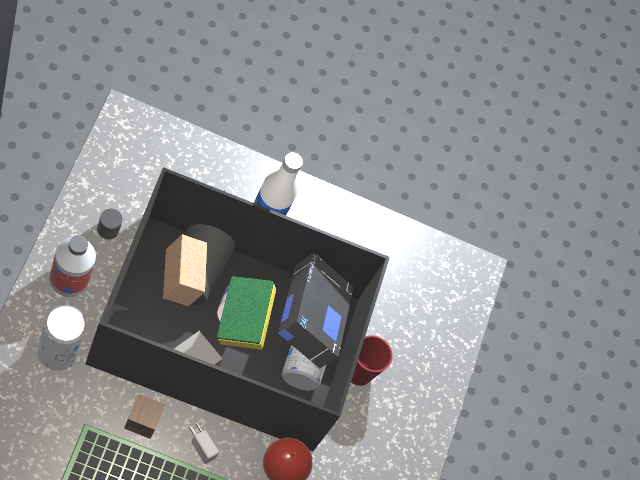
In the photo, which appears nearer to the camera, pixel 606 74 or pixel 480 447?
pixel 480 447

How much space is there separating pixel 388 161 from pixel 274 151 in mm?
280

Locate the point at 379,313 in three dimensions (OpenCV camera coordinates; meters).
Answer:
(0.103, 0.128, 2.727)

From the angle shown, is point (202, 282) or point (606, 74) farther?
point (606, 74)

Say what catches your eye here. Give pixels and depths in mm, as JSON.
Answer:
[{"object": "can", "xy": [61, 337], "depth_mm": 2428}, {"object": "cylinder", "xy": [109, 223], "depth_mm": 2624}]

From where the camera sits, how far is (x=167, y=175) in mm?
2558

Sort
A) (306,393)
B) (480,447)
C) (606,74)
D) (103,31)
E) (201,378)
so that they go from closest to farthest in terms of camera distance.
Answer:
(201,378) < (306,393) < (480,447) < (103,31) < (606,74)

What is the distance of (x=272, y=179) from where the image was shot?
259.8cm

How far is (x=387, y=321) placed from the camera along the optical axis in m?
2.72

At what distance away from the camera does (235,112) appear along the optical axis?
370.1cm

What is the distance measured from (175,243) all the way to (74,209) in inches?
8.88

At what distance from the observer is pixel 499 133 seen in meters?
3.87

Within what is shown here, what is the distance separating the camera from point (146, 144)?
108.55 inches

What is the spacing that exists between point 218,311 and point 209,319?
89mm

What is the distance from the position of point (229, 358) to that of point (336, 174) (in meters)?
1.15

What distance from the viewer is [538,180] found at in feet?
12.59

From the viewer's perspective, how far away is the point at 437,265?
2.80 m

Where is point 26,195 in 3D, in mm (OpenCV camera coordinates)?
(-649, -98, 3469)
